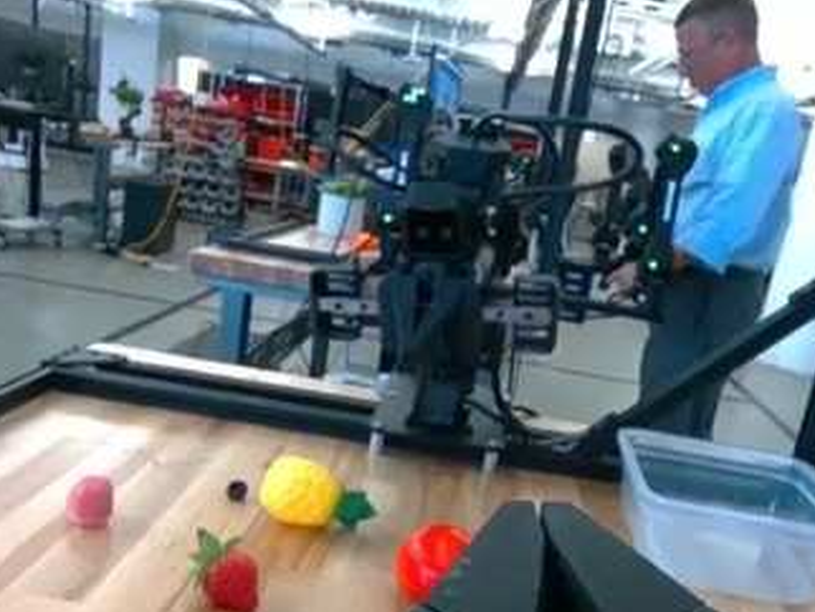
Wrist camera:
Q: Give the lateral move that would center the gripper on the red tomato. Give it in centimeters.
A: left 3.8
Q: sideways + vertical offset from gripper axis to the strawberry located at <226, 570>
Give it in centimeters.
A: left 15.4 / down 19.4
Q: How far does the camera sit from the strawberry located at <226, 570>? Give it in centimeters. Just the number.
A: 46.7
